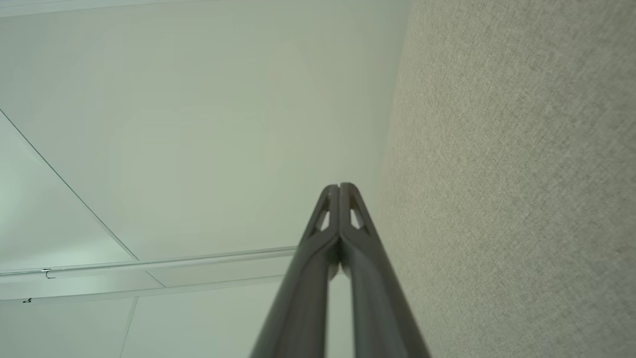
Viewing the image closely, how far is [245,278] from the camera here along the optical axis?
1299mm

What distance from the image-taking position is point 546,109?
0.458 feet

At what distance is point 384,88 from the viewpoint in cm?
76.0

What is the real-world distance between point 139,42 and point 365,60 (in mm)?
524

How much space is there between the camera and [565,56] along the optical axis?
4.95 inches

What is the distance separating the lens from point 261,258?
126.1 cm

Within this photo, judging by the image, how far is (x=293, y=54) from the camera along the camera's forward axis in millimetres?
687

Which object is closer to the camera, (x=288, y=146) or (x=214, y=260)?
(x=288, y=146)

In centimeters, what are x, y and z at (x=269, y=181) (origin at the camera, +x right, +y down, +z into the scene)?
(-16.5, 0.8, 99.9)

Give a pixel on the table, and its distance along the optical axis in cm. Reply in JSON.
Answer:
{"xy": [542, 165], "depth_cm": 14.7}

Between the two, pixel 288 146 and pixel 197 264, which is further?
pixel 197 264

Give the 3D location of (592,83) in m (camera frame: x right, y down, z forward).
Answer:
(0.118, -0.041, 0.114)

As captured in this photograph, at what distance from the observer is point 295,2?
605 mm

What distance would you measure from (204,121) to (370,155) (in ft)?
1.68

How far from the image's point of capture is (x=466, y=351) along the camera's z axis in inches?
9.78

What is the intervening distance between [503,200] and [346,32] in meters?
0.59

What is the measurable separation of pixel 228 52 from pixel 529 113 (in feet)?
2.21

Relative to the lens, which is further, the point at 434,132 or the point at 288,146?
the point at 288,146
